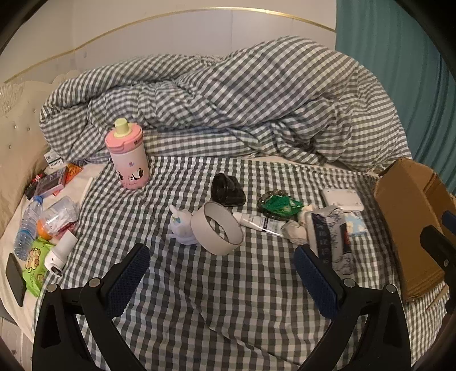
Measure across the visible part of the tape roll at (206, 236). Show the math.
Physical span: about 7.4 cm
Opposite edges: (199, 208), (232, 250)
Apparent span = sqrt((232 - 199)^2 + (250 - 208)^2) = 53 px
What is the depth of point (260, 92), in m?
0.33
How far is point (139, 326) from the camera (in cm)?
18.1
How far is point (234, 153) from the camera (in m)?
0.44
